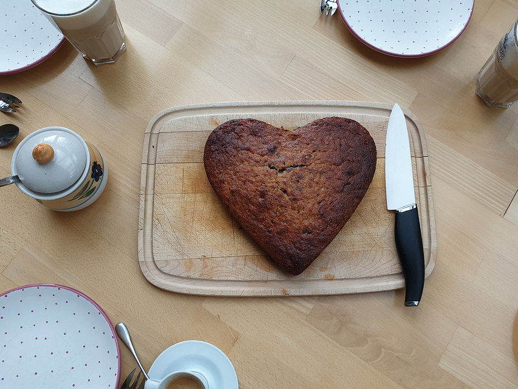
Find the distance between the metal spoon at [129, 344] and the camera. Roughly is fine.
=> 0.69m.
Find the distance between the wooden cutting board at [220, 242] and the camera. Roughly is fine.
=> 0.73m.
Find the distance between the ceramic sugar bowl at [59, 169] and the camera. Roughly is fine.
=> 0.65m.
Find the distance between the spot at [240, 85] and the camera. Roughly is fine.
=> 0.79m.
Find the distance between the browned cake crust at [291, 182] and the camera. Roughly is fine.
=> 0.70m.
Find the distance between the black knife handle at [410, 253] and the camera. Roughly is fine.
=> 0.71m.
